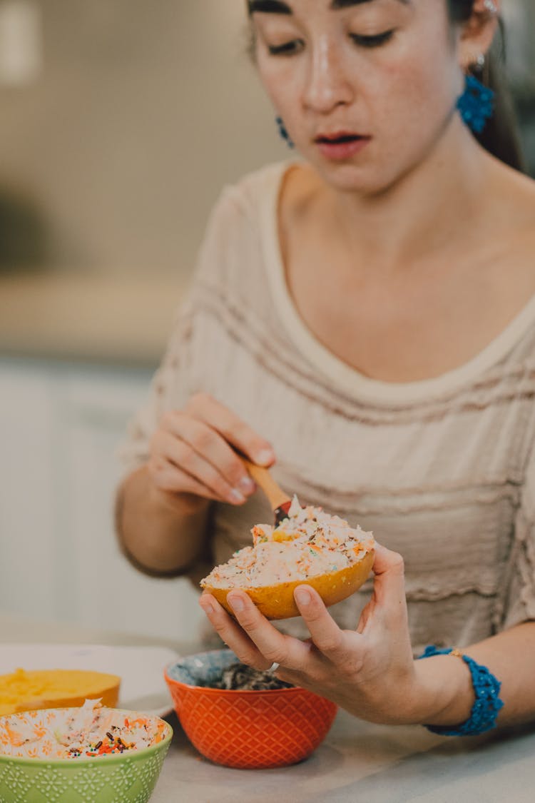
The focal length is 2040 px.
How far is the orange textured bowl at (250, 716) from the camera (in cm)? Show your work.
Endpoints: (164, 672), (316, 749)
Real span: about 12.0 cm
Span in pixels = sqrt((316 - 164)^2 + (749 - 672)^2) = 170 px
Distance from the camera = focal length * real span / span in pixels = 2040 * 12.0 / 170 = 144.0 cm
